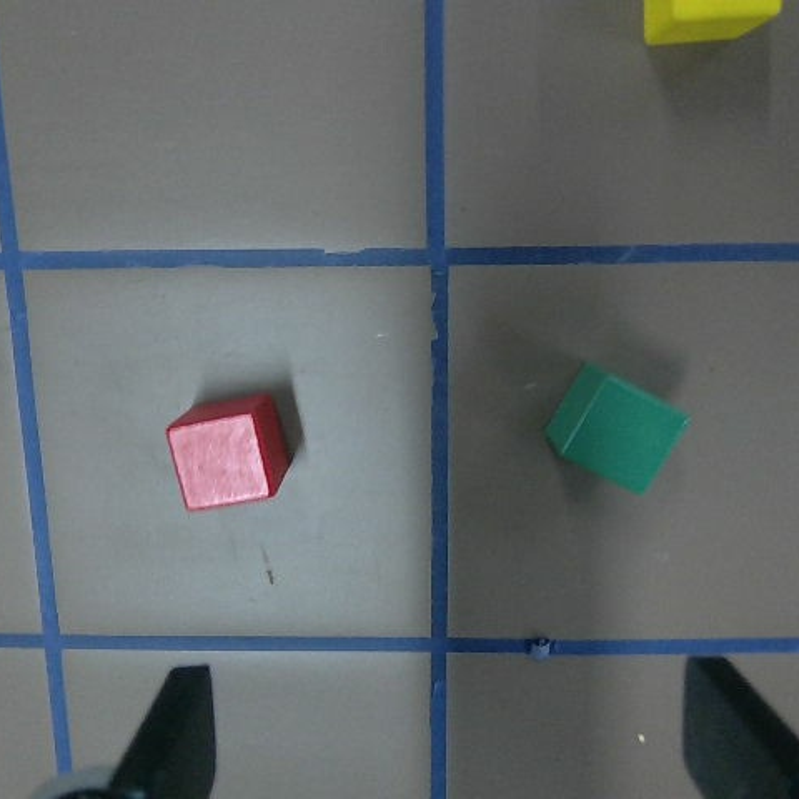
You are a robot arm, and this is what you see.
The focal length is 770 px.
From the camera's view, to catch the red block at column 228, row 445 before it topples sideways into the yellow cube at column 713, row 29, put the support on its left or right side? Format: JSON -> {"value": "right"}
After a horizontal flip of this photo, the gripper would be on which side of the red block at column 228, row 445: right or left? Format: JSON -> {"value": "left"}
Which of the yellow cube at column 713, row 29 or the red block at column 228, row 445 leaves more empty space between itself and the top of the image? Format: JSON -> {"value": "the red block"}
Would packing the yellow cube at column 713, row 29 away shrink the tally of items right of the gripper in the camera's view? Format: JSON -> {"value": "yes"}
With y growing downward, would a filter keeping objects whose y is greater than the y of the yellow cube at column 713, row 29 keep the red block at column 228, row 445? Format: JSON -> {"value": "yes"}
